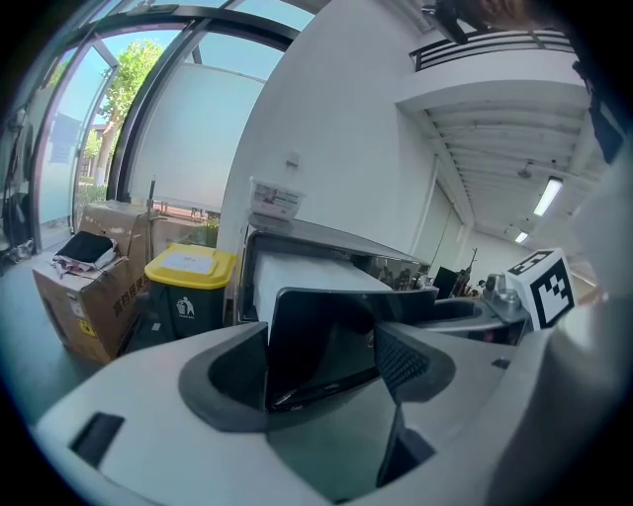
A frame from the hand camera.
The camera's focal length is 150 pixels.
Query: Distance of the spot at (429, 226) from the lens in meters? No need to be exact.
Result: 2.4 metres
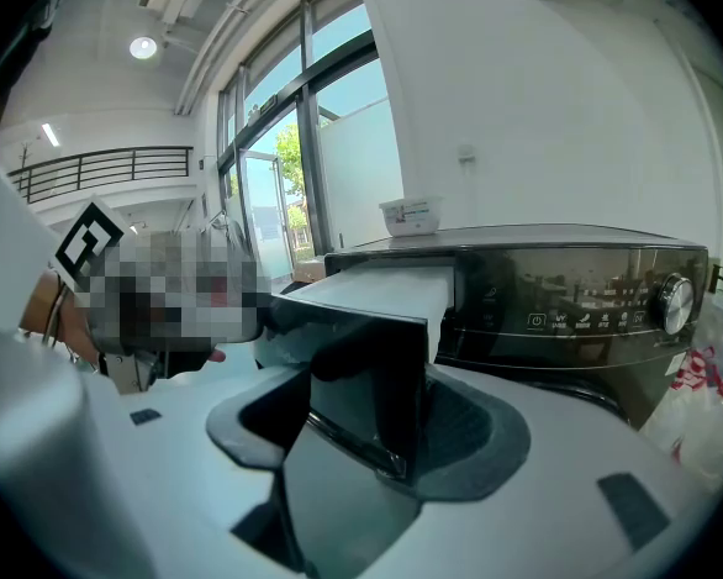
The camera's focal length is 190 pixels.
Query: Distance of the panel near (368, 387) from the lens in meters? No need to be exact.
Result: 0.1 metres
